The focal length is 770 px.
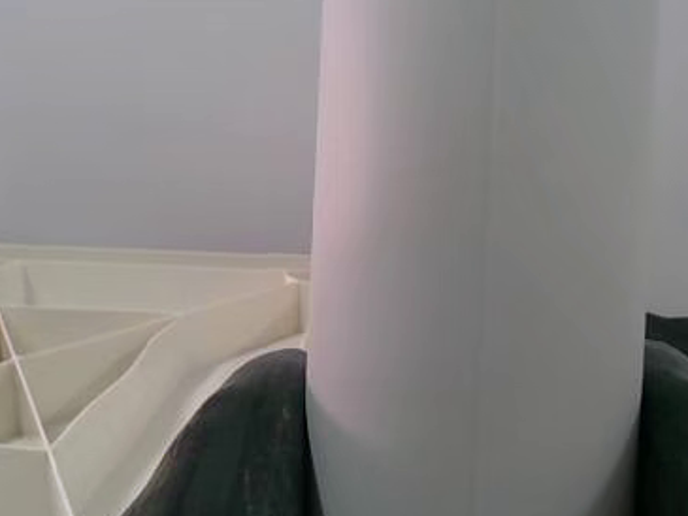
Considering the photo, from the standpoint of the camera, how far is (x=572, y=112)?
0.218 feet

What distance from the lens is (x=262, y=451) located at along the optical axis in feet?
0.229

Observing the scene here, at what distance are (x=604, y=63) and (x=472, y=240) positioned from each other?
1.9cm

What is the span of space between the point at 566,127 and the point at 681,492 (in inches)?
1.33

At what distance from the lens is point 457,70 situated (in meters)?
0.068

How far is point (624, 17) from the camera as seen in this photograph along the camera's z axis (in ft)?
0.220

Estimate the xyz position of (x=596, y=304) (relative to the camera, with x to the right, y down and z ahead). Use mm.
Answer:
(23, 4, 67)

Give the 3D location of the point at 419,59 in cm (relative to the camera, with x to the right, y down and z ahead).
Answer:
(0.7, -1.8, 6.9)

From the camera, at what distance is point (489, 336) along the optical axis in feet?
0.219

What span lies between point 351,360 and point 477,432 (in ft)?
0.044

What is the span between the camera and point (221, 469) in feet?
0.216

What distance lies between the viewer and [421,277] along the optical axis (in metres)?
0.068

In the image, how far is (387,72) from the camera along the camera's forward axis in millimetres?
70

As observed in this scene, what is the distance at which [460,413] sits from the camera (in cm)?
6.7

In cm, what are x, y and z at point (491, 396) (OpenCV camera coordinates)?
(1.3, 1.2, 6.7)

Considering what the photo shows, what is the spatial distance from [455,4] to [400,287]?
0.026 metres

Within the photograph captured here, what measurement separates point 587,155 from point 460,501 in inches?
1.30
